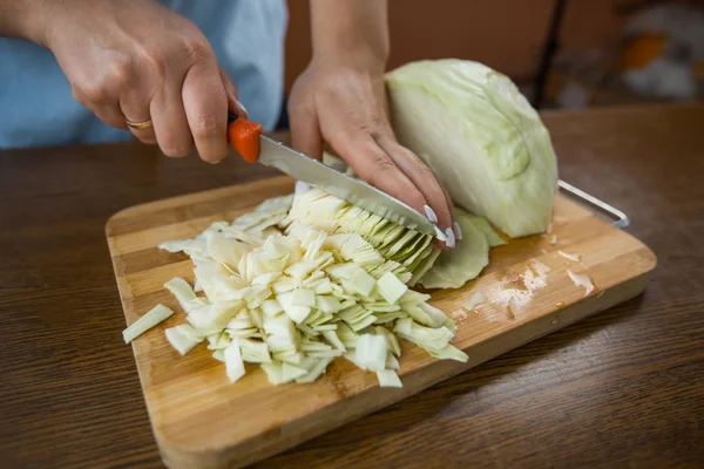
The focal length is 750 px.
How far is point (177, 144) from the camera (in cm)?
56.2
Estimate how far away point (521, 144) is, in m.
0.62
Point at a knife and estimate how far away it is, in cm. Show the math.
Location: (319, 175)
Edge pixels: (228, 128), (434, 231)
Size in pixels = sqrt((434 - 228)^2 + (231 - 128)^2) = 230 px
Real size ≈ 17.5 cm
Depth = focal length * real size / size in pixels = 750 * 17.5 / 230 = 57.1 cm
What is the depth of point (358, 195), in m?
0.57
